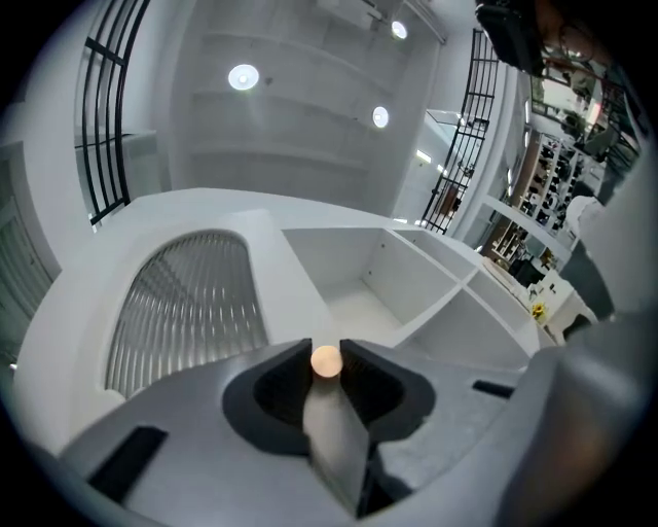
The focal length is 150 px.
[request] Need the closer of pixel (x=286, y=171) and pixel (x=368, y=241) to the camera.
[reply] pixel (x=368, y=241)
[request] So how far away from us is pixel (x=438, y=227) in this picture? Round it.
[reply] 3.8 m
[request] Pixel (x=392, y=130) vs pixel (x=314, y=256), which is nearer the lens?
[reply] pixel (x=314, y=256)
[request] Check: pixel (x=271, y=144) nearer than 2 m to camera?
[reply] no
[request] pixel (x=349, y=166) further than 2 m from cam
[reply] yes
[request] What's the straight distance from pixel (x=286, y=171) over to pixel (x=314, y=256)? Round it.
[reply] 4.1 m
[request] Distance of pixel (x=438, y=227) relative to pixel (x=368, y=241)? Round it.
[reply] 4.6 m
